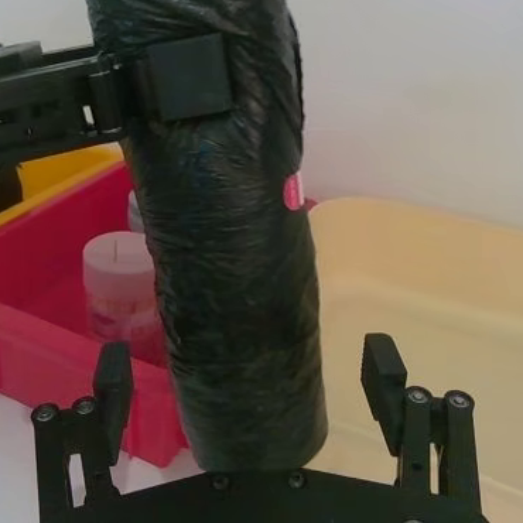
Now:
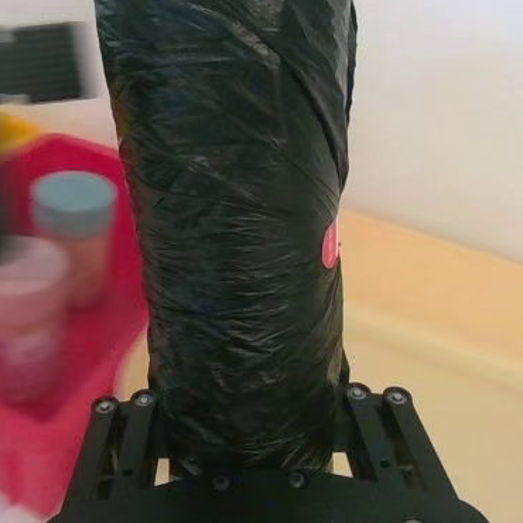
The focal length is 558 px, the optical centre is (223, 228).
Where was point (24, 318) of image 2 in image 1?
[131, 297]
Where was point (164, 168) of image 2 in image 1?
moved
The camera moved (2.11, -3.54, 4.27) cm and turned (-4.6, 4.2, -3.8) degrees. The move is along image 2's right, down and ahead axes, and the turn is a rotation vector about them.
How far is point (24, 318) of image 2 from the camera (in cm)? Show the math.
In image 1: (131, 297)
Lens distortion: small
With the camera's turn undone = (131, 297) rotated by (4.6, -4.2, 3.8) degrees = (86, 245)
Shift in y = 245 - 318 = -73 px
Pixels from centre = 245 - 228 = 17 px
Depth = (focal length * move down - pixels from centre * move ahead) / shift = (558 * (-3.54) - 17 * 4.27) / (-73) = (-1975.32 - 72.59) / (-73) = -2047.91 / (-73) = 28.1 cm
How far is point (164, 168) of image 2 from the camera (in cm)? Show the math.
In image 1: it moved, so can't triangulate
Estimated depth ~ 10.4 cm
